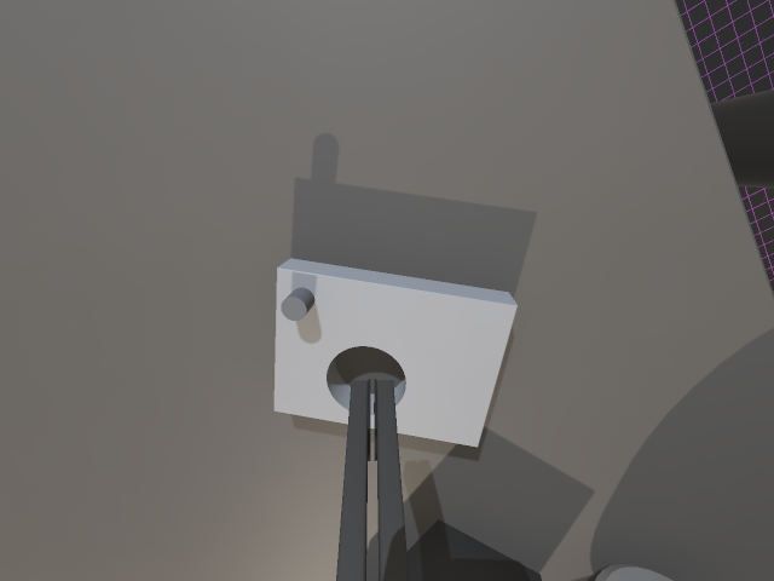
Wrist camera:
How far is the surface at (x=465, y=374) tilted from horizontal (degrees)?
0 deg

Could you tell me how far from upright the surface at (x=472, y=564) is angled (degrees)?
0 deg

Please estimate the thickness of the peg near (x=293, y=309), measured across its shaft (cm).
1.1 cm

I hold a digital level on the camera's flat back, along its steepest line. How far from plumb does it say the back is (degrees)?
70 deg

